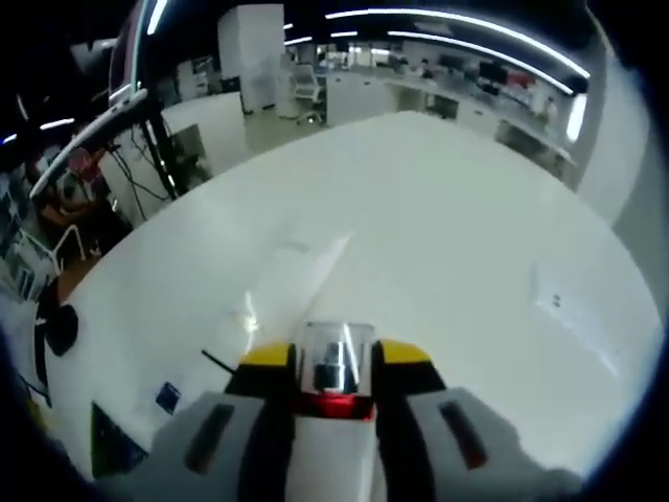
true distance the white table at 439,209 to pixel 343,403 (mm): 233
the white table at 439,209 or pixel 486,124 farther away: pixel 486,124
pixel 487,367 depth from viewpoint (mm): 116
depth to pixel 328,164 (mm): 309
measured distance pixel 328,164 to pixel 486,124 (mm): 1883
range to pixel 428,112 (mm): 2443
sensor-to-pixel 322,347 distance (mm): 88
